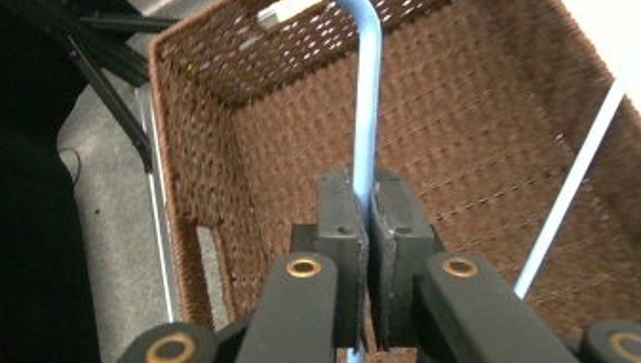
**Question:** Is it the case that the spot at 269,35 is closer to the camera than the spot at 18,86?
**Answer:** yes

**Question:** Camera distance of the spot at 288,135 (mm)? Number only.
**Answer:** 389

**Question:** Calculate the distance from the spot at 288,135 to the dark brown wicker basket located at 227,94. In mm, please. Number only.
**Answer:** 73

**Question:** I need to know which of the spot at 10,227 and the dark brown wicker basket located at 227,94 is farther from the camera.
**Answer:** spot at 10,227

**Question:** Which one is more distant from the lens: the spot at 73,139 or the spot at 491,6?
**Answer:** spot at 73,139

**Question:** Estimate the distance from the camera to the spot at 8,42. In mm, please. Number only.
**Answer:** 1017

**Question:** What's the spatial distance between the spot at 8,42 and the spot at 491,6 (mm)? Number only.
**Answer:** 1168

